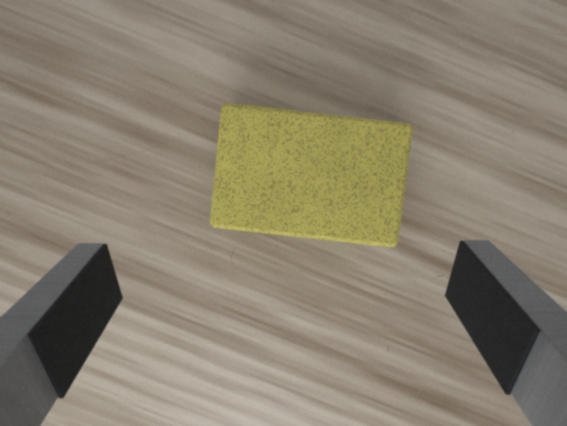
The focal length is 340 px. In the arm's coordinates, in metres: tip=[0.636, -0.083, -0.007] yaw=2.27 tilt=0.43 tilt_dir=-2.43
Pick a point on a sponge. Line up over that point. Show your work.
Sponge: pixel (310, 175)
Spot straight below the gripper: (283, 233)
Gap right in the image ≈ 0.013 m
Gap up in the image ≈ 0.031 m
Image right, in the arm's axes = (cos(yaw), sin(yaw)) = (cos(2.27), sin(2.27)) = (-0.644, 0.765)
Image up, in the arm's axes = (-sin(yaw), cos(yaw)) = (-0.765, -0.644)
Move = gap right · image right + gap up · image up = 0.013 · (-0.644, 0.765) + 0.031 · (-0.765, -0.644) = (-0.032, -0.010) m
New position = tip + move = (0.636, -0.083) + (-0.032, -0.010) = (0.604, -0.093) m
Distance to move = √((-0.032)² + (-0.010)²) = 0.034 m
Lined up before the move (within 0.02 m)? 0.034 ≥ 0.02, so no
